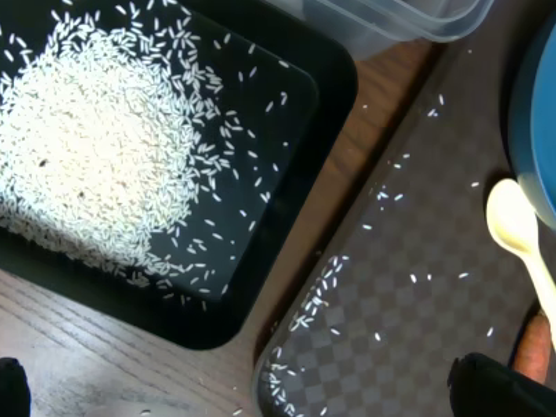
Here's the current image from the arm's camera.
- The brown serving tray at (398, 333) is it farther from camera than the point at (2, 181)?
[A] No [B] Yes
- B
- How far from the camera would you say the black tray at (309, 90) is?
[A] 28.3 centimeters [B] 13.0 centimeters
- A
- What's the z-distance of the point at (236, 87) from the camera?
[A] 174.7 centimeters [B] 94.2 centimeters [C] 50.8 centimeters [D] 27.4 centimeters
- D
